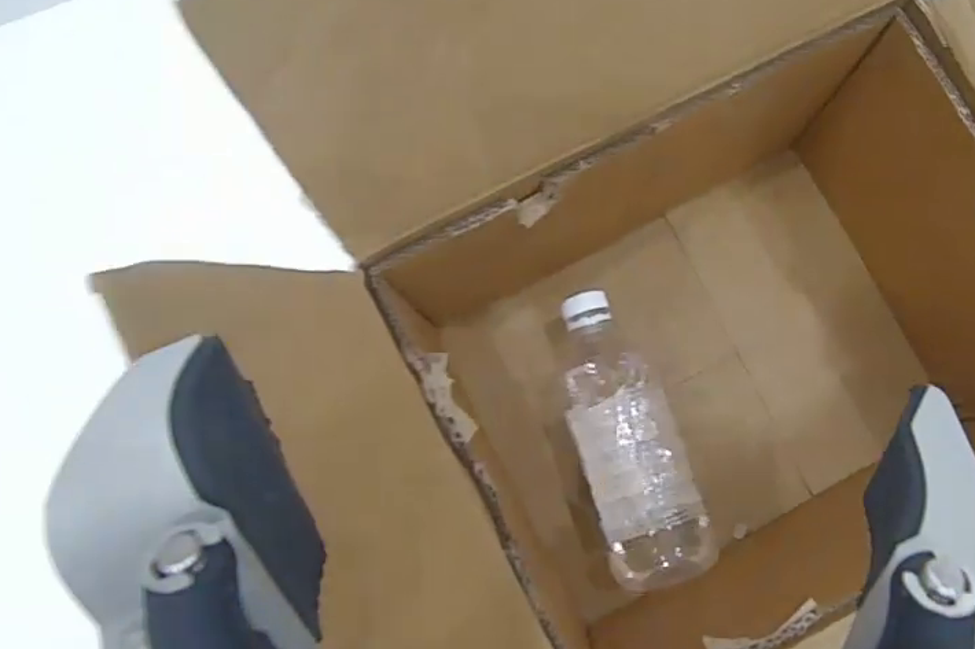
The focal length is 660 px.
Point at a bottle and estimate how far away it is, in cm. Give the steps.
Position in the image: (621, 426)
Edges: (585, 293), (671, 583)
Size in the image = √((671 − 585)² + (583 − 293)²) = 302 px
Physical size ≈ 18.8 cm
Distance = focal length × physical size / size in the image = 660 × 18.8 / 302 = 41.1 cm
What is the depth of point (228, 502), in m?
0.085
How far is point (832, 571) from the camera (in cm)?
32.3
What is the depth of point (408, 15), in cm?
22.8
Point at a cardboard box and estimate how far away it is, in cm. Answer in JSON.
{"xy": [646, 58], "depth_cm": 27.6}
